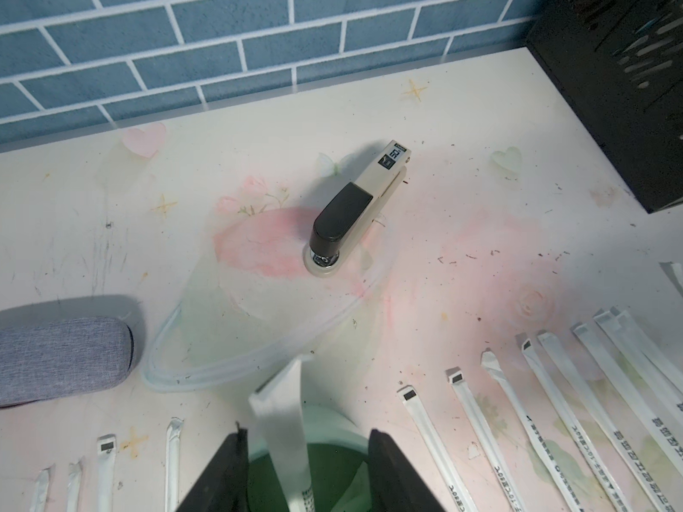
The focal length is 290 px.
### Suppose someone pokes the grey fabric case at pixel <18, 365> so it slides left in the picture; does it go toward the centre or away from the centre of the frame?
away from the centre

### Would the grey fabric case at pixel <18, 365> be left of centre in a horizontally flipped copy of this image?
no

